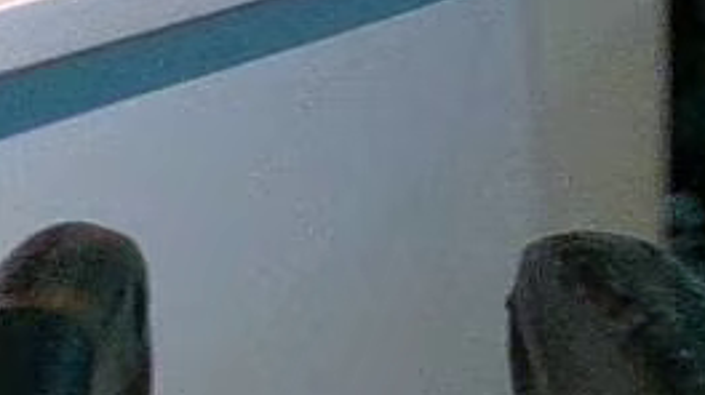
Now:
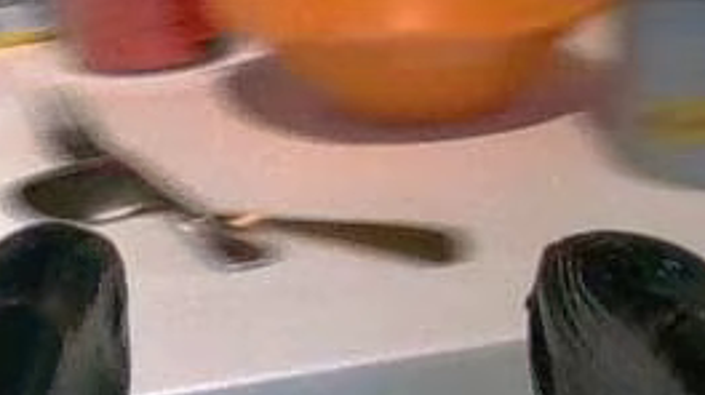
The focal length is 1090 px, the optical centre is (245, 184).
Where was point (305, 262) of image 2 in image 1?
out of view
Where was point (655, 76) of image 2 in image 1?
out of view
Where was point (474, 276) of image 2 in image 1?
out of view
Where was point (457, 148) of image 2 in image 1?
out of view
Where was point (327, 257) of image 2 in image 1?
out of view
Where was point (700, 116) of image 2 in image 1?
out of view
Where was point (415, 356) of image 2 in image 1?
out of view
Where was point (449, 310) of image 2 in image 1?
out of view
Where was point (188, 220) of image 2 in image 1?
out of view
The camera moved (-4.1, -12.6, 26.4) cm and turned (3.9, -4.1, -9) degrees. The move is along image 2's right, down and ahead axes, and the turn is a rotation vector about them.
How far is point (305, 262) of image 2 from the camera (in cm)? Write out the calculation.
Match in image 1: out of view, so can't triangulate
Depth ≈ 36.6 cm
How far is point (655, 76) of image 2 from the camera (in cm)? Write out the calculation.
Match in image 1: out of view, so can't triangulate
Depth ≈ 39.1 cm
